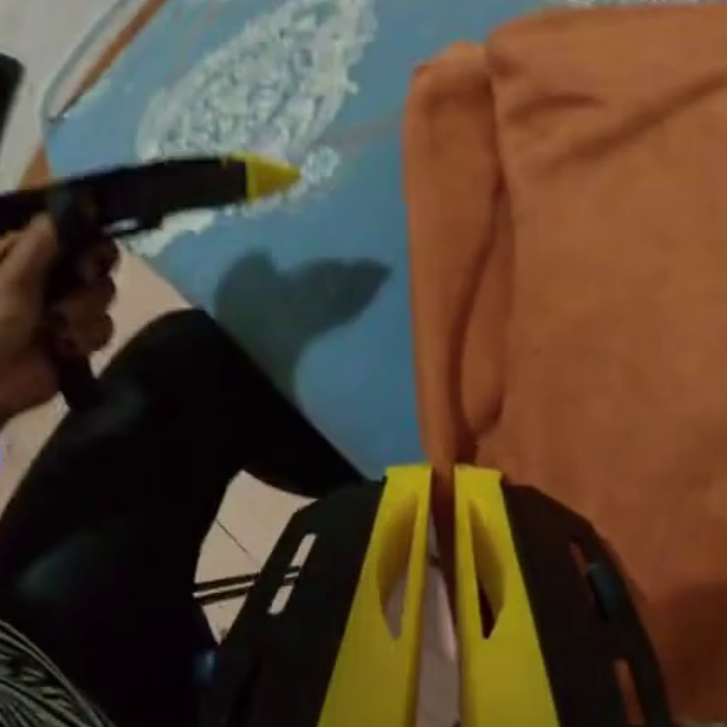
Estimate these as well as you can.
depth of point column 76, row 583:
33.5 cm
farthest of point column 282, row 328 and point column 402, row 339:
point column 282, row 328
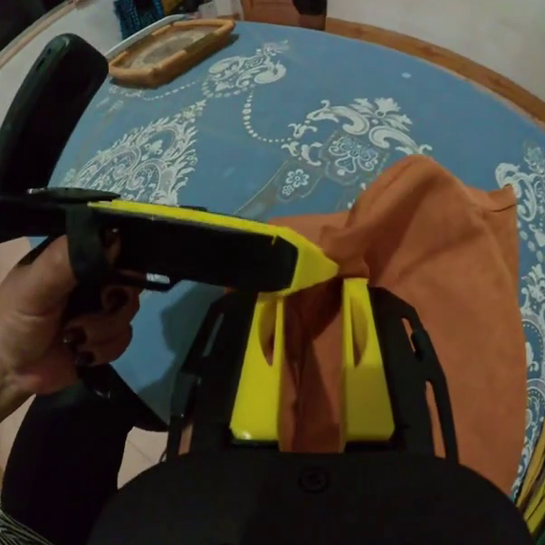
depth of point column 460, row 159:
43.2 cm
farthest of point column 135, row 124 and point column 311, row 176:
point column 135, row 124
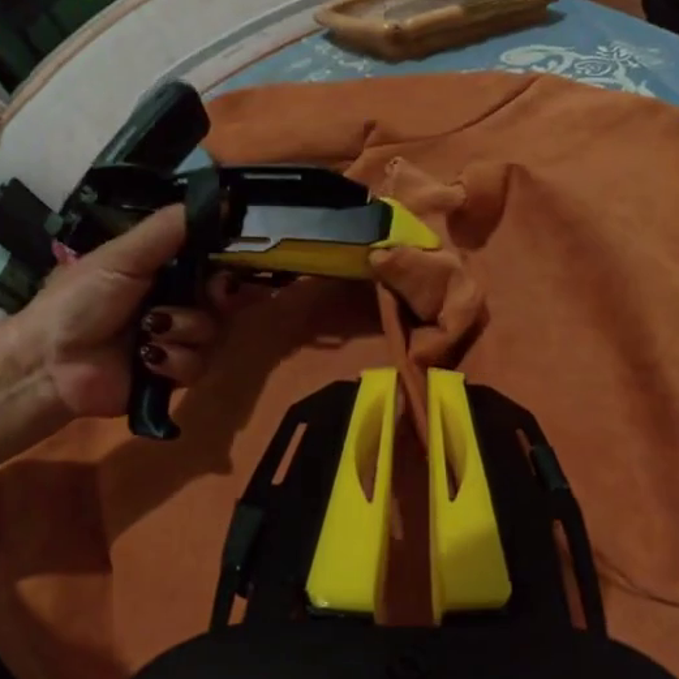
depth of point column 355, row 136:
35.7 cm
farthest of point column 523, row 67 and point column 260, row 319:
point column 523, row 67
